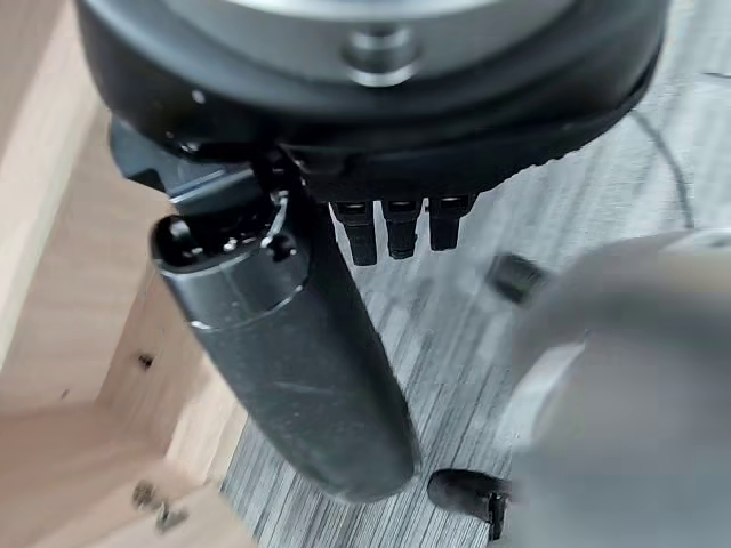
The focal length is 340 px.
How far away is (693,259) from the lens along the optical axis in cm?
16.5

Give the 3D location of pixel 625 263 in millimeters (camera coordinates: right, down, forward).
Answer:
(148, -12, 197)

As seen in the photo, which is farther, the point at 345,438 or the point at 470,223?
the point at 470,223

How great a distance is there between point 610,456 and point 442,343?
17.27 inches

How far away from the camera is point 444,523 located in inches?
22.59

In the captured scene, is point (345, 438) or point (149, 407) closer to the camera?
point (345, 438)

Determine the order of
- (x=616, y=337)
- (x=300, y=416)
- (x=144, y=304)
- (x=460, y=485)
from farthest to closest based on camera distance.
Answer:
(x=144, y=304) > (x=460, y=485) > (x=616, y=337) > (x=300, y=416)

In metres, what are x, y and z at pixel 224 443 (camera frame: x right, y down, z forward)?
(-0.255, 0.295, 0.649)

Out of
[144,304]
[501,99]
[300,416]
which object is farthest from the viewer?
[144,304]

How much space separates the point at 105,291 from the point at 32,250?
38.1 cm

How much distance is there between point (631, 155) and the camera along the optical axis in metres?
0.535

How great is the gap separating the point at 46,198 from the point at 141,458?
0.521 metres

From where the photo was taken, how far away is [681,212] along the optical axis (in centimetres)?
50.7

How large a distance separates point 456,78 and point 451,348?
57.9 cm

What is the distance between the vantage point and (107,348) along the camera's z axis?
26.78 inches

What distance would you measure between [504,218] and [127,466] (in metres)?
0.770

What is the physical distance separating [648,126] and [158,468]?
99.2 cm

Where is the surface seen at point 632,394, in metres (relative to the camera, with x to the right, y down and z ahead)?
(0.125, 0.051, 0.161)

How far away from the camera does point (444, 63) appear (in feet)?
0.149

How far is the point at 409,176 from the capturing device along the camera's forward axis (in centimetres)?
6.6

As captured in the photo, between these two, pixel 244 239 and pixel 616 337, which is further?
pixel 616 337

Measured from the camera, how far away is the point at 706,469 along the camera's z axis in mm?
133

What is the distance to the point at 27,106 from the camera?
0.318m
